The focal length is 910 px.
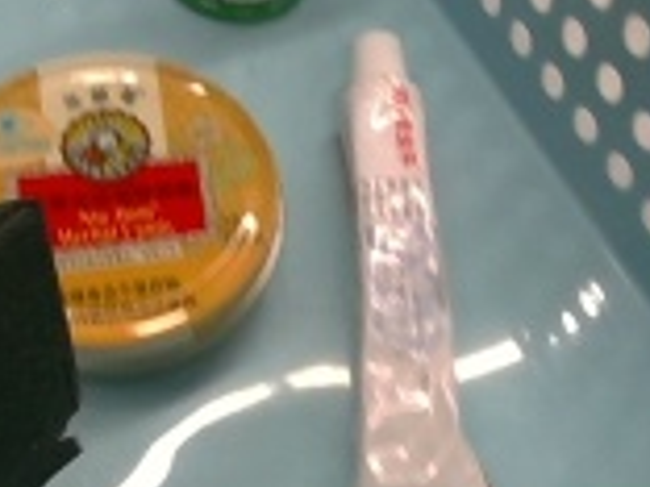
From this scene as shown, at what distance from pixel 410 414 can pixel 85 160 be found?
8.7cm

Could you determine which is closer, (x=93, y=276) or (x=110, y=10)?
(x=93, y=276)

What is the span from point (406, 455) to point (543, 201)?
0.086 meters

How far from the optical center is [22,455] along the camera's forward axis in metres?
0.081

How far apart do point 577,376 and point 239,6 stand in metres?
0.131

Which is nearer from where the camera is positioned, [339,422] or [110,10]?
[339,422]

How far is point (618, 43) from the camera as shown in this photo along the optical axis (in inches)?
7.87

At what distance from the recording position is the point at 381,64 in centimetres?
22.7

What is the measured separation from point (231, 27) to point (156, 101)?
0.052 meters

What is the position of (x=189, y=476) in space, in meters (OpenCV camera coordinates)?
(-0.028, 0.050, 0.194)

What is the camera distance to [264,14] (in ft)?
0.830

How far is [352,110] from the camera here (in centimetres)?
22.2

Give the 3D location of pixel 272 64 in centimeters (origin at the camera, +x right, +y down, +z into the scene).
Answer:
(-1.2, -4.7, 24.8)

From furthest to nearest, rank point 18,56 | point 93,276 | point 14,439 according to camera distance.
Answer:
point 18,56, point 93,276, point 14,439

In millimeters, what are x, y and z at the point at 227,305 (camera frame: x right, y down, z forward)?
(-19, 13, 189)

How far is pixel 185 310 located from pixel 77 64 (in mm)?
64

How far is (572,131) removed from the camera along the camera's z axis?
0.737 feet

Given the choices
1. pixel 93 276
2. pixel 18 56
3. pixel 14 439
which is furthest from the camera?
pixel 18 56

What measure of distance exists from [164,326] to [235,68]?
8.8cm

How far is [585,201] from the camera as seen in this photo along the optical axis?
229 millimetres

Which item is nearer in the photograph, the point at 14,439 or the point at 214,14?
the point at 14,439

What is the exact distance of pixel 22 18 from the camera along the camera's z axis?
0.821 feet

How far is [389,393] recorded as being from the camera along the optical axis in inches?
7.30
